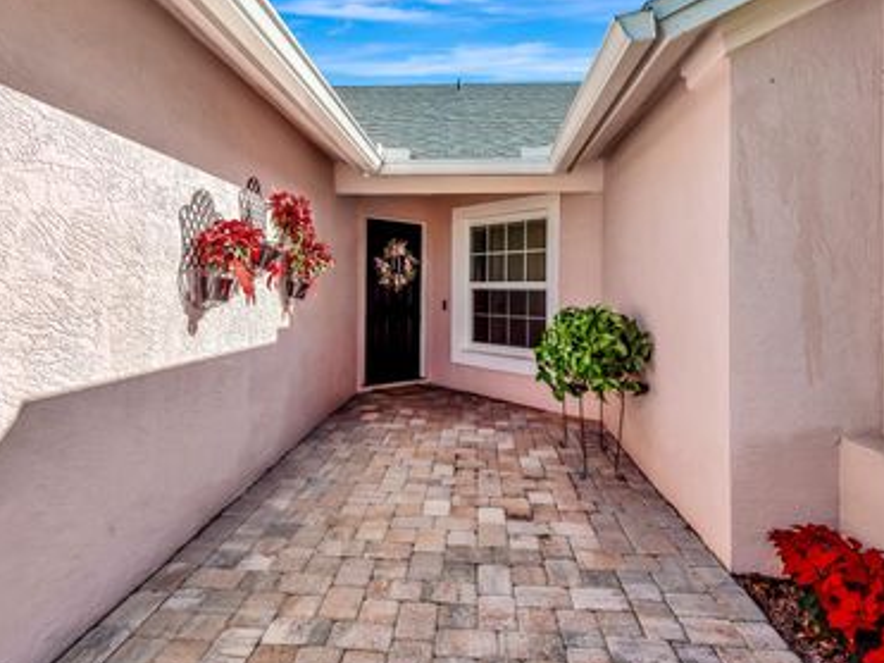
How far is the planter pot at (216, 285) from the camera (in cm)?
322.9
